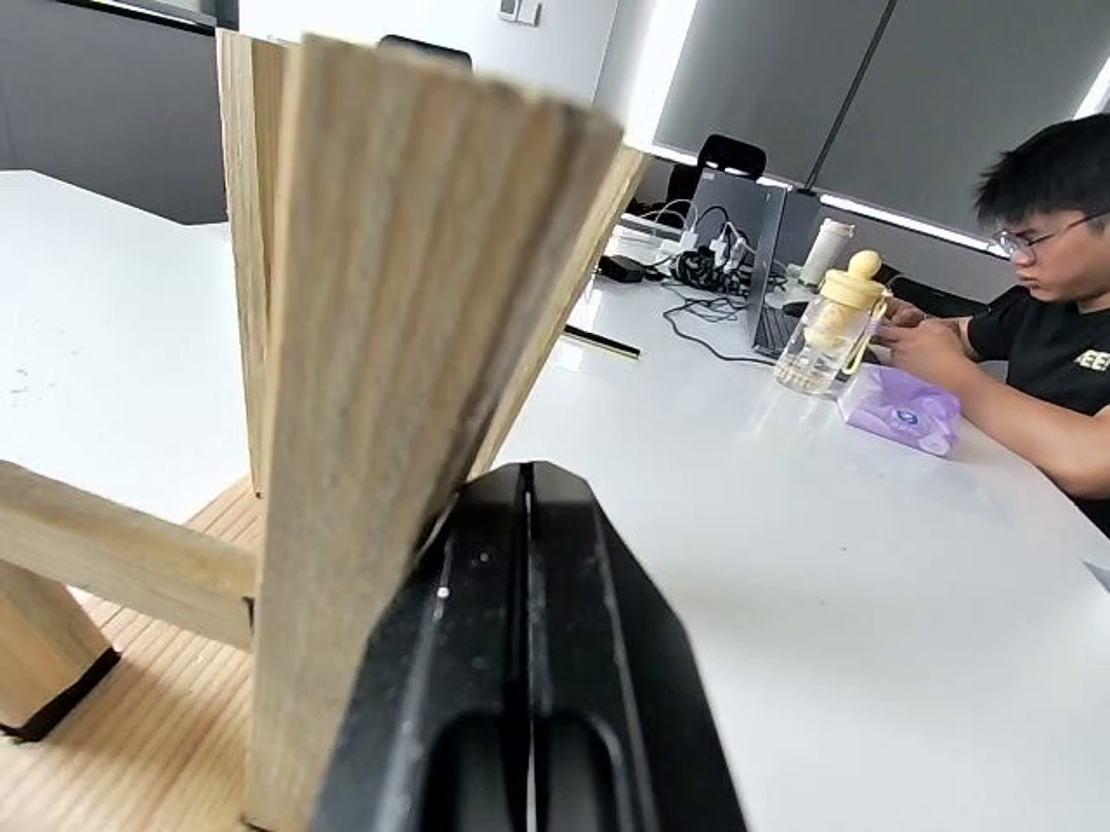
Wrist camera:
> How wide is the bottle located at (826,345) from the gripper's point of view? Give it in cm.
Something like 8.8 centimeters.
